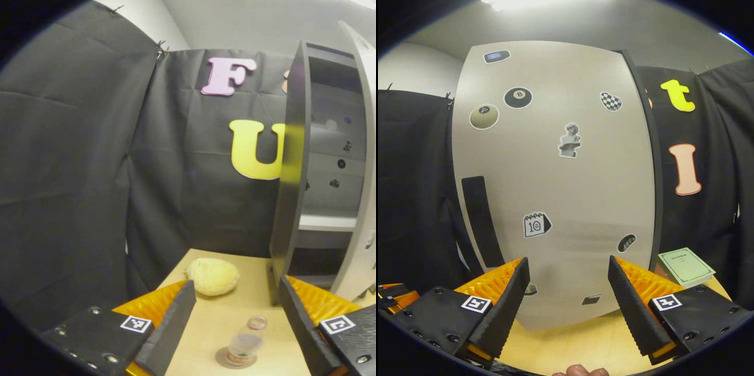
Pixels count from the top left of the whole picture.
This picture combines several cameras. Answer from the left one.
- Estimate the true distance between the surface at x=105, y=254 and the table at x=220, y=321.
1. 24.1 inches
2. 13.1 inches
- 1.
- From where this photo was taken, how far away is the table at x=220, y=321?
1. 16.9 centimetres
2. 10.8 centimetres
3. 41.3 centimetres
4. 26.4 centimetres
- 3.
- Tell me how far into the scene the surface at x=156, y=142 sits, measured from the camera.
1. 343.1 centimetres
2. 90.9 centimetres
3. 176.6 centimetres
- 2.
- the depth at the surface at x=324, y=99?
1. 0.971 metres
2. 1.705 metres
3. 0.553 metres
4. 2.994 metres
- 3.
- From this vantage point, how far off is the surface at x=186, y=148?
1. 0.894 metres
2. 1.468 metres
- 1.
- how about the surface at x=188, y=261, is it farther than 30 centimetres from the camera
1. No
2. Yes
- 2.
